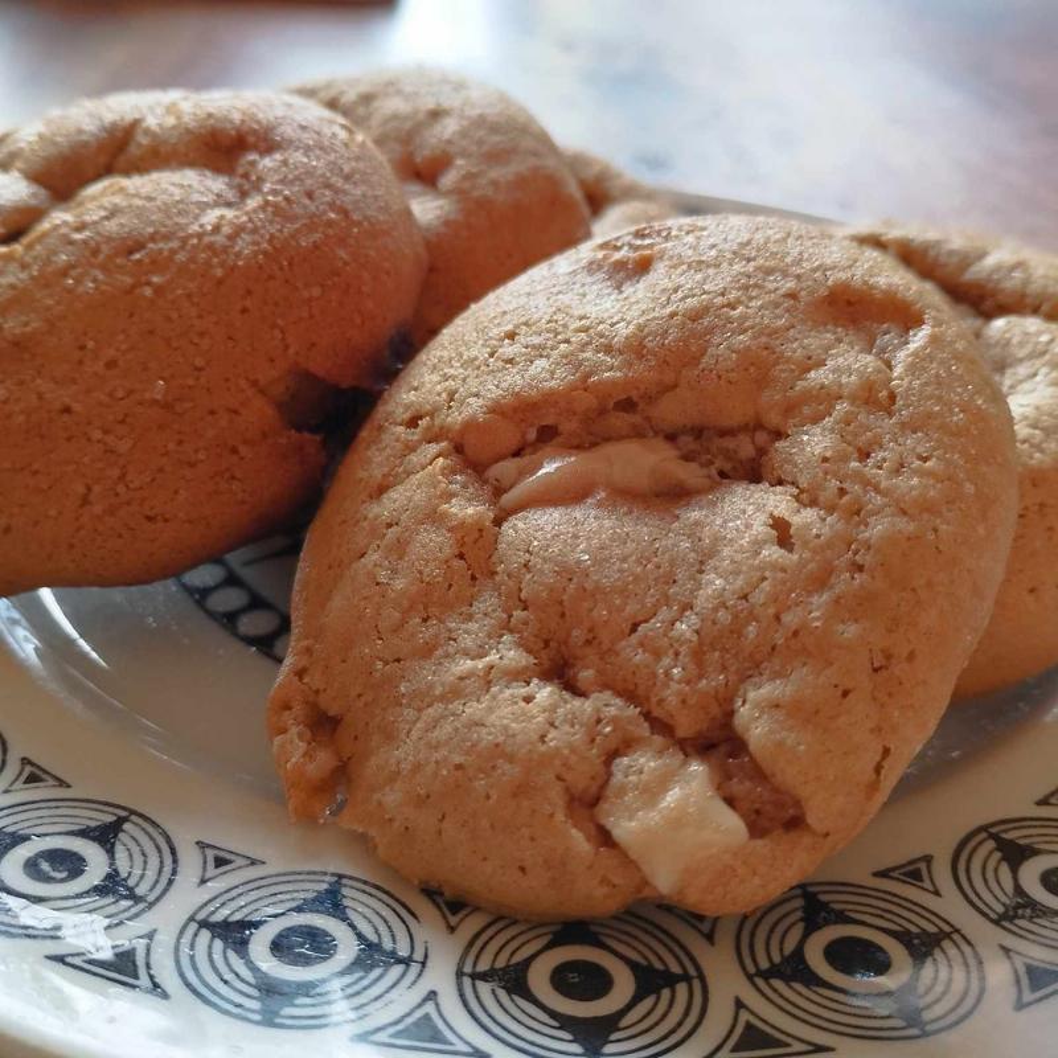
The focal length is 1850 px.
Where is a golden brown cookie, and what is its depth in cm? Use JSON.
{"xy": [651, 571], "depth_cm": 16.3}
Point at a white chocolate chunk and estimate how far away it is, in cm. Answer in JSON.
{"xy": [597, 472], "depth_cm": 17.2}
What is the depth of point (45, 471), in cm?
18.4
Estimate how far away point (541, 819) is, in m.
0.156
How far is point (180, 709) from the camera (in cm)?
18.7
